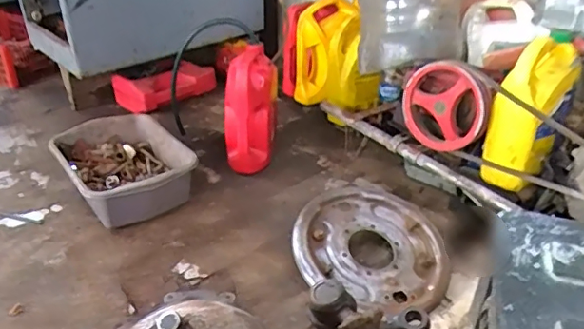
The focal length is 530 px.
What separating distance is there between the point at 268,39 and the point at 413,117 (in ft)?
1.782

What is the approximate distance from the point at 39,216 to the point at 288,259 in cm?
53.4

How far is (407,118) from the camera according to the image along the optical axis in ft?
3.725

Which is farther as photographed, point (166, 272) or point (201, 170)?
point (201, 170)

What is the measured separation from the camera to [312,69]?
1.459 metres

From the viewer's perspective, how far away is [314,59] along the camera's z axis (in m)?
1.430

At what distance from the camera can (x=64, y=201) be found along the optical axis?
114.9cm

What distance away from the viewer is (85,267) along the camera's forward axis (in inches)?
39.15

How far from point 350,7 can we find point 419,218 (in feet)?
1.937

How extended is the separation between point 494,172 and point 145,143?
76.4cm

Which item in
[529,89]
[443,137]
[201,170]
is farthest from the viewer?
[201,170]

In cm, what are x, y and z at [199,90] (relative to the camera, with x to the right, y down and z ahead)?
(-26.0, -20.5, 148.8)

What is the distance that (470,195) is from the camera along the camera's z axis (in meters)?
1.097

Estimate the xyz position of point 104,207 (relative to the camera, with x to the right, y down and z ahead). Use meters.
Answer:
(-0.375, 0.086, 1.037)

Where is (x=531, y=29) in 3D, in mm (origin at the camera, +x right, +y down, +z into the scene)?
(476, -270, 1124)

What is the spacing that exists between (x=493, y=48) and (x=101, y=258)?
0.895 meters

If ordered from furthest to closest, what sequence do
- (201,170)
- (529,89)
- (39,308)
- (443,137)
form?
1. (201,170)
2. (443,137)
3. (529,89)
4. (39,308)

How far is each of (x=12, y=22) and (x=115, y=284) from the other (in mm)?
992

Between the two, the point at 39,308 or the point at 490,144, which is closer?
the point at 39,308

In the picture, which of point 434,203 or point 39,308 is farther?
point 434,203

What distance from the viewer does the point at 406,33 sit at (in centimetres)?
115.3

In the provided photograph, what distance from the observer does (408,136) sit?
1192 millimetres

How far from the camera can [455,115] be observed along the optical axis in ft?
3.517
